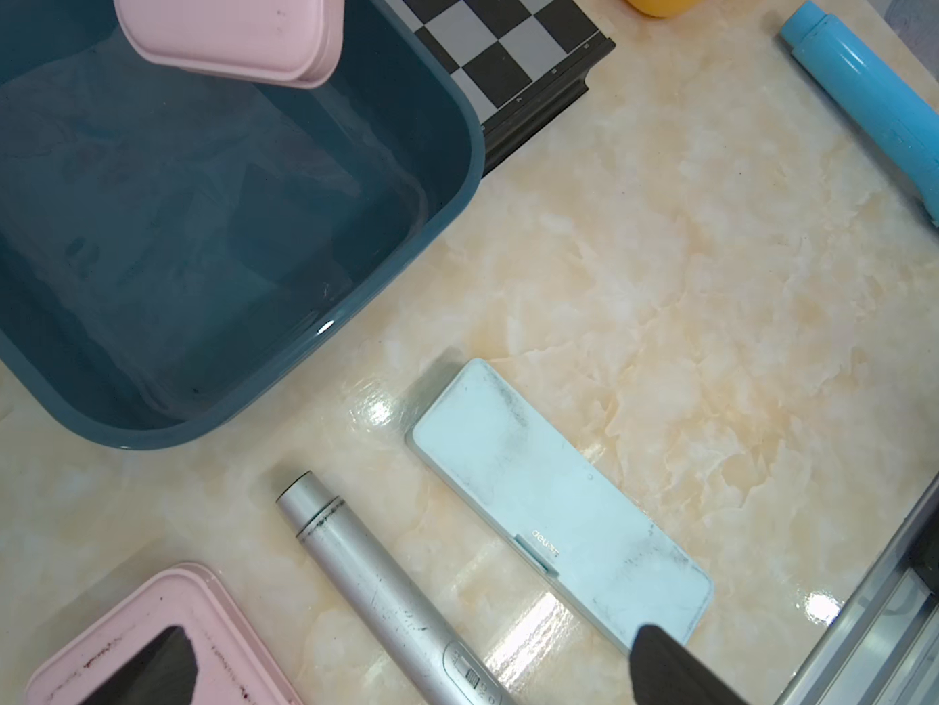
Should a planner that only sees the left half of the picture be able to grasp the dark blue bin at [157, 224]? Yes
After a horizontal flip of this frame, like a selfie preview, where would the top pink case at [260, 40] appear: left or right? Right
